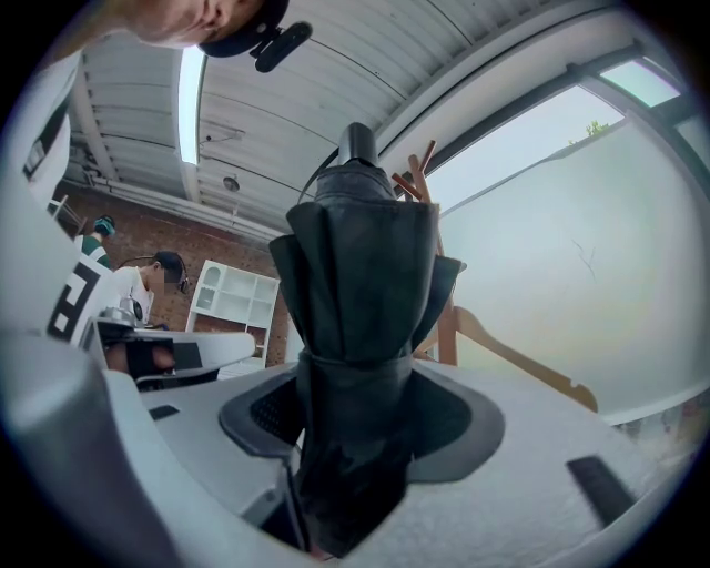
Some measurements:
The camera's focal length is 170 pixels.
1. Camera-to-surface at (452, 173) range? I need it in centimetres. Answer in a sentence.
The surface at (452, 173) has a depth from the camera of 103.7 cm.
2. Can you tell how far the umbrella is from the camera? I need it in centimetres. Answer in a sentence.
The z-distance from the camera to the umbrella is 6.4 cm.
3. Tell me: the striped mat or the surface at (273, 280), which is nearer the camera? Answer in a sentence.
I'd need a view that shows the striped mat, and this one doesn't.
